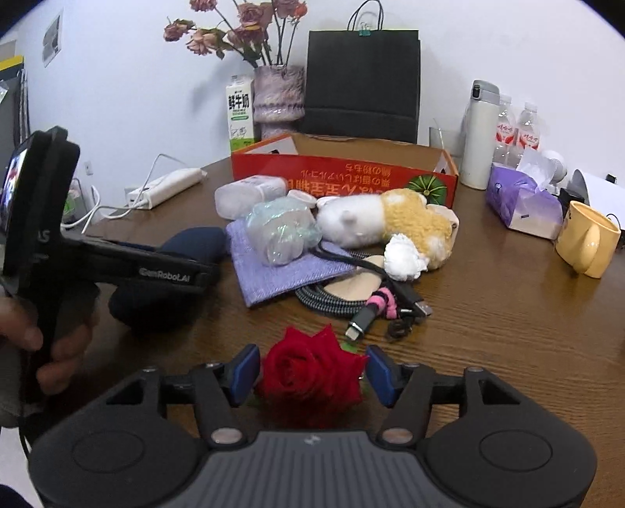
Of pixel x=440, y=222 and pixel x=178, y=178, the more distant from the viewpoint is pixel x=178, y=178.
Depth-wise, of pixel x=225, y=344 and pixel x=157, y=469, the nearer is pixel x=157, y=469.
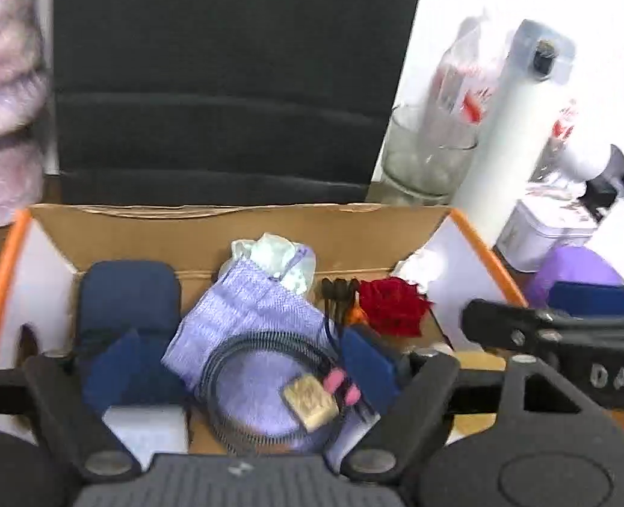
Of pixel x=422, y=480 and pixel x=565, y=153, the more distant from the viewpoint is pixel x=565, y=153.
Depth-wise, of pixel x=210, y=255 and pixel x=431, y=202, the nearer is pixel x=210, y=255.
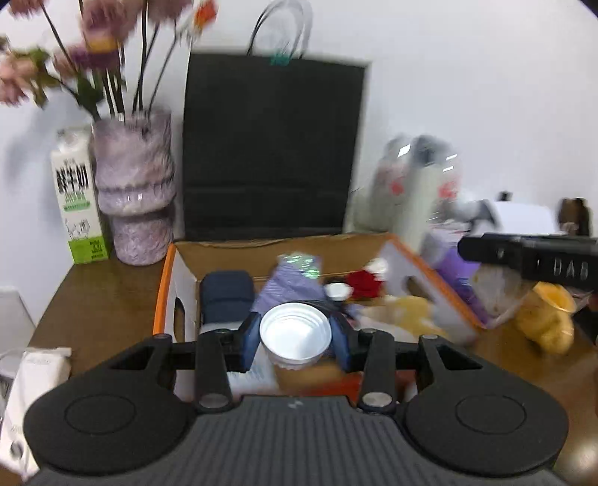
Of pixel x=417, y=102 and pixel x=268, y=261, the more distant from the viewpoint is pixel x=417, y=102.
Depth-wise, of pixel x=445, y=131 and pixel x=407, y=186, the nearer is pixel x=407, y=186.
